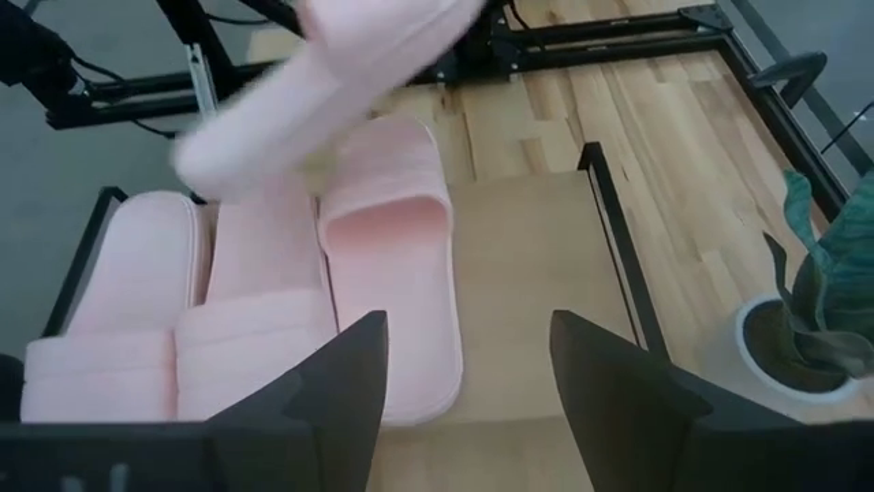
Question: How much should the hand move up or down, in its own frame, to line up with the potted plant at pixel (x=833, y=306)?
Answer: down 8.6cm

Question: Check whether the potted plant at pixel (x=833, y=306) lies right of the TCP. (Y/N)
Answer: Y

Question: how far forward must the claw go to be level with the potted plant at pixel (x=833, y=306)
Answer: 17.1cm

